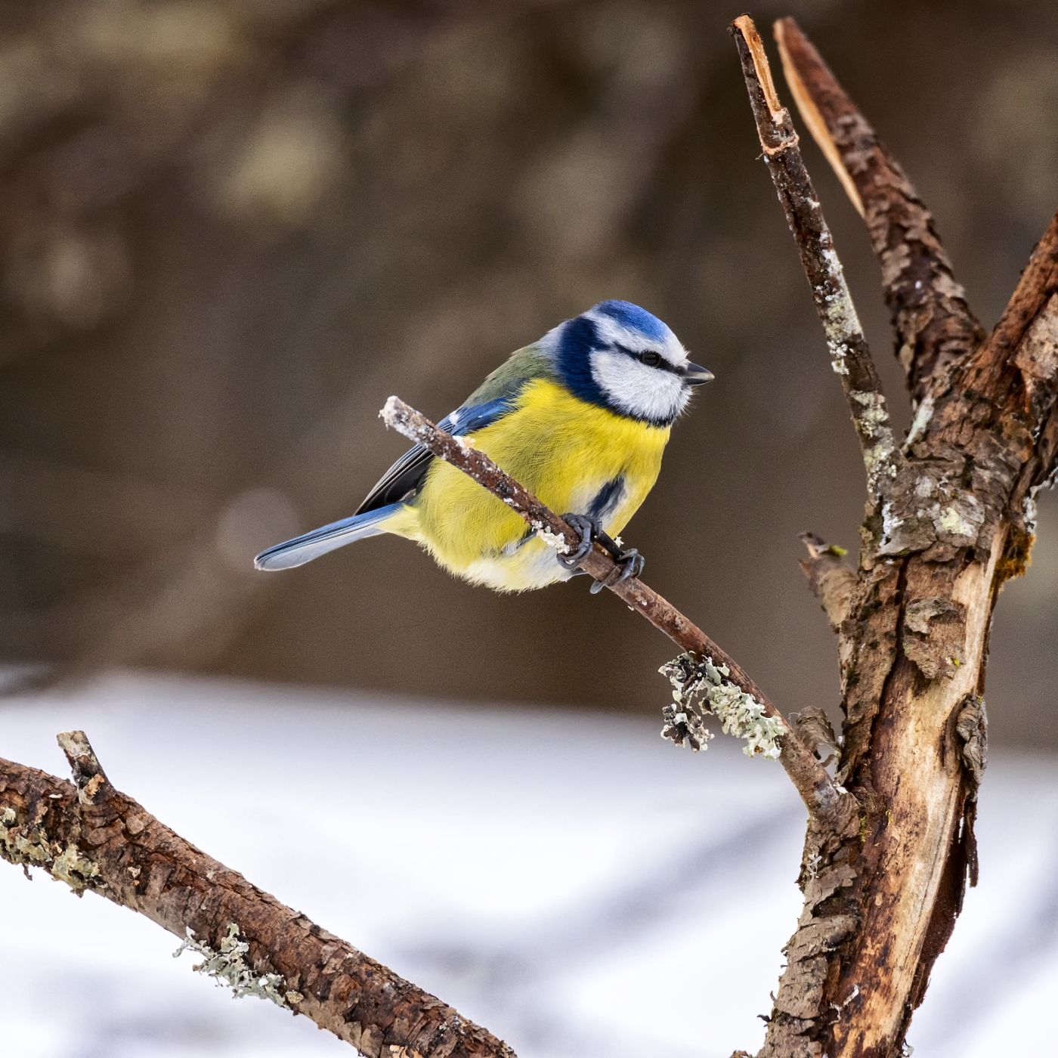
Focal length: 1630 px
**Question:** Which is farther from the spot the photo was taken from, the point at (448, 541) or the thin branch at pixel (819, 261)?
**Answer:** The point at (448, 541).

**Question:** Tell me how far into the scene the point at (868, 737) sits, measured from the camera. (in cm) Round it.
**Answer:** 34 cm.

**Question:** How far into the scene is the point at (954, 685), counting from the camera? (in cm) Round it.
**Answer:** 34 cm.

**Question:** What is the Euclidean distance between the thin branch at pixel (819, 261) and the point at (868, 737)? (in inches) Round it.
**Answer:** 4 in.

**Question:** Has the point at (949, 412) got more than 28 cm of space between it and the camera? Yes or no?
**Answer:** Yes.

